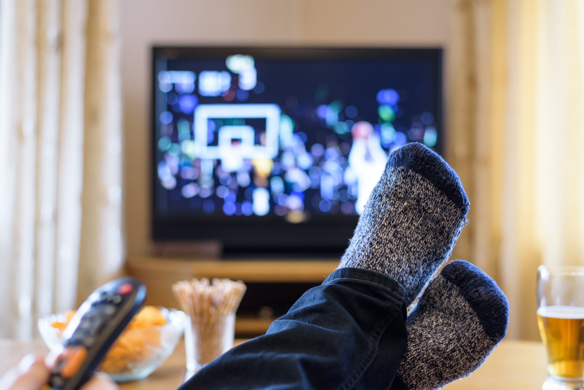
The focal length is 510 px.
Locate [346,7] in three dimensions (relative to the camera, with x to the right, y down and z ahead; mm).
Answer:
(243, -833, 2271)

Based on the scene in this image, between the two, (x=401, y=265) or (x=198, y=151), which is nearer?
(x=401, y=265)

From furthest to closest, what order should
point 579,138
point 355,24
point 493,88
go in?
point 355,24
point 493,88
point 579,138

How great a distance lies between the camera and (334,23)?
228 cm

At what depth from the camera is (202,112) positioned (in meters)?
1.94

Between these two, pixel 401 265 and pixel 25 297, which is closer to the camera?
pixel 401 265

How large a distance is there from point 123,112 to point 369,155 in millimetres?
1043

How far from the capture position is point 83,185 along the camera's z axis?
6.36 feet

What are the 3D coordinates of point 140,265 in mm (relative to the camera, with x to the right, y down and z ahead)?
(-559, 261, 1881)

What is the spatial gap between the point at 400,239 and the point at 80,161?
4.65 ft

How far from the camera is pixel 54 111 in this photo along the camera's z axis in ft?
5.68

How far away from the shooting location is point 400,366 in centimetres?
60

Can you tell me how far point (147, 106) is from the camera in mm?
2176

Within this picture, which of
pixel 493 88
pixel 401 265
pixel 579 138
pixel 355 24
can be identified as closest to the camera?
pixel 401 265

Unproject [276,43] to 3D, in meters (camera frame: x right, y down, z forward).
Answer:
(-0.06, -0.63, 2.13)

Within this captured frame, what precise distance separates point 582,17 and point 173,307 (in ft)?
5.21

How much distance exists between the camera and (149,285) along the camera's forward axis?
72.4 inches

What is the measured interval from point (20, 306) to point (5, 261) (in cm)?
15

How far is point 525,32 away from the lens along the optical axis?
1770mm

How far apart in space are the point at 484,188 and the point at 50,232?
154 cm

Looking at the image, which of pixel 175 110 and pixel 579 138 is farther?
pixel 175 110

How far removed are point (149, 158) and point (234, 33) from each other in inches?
26.4

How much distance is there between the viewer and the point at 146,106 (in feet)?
7.13
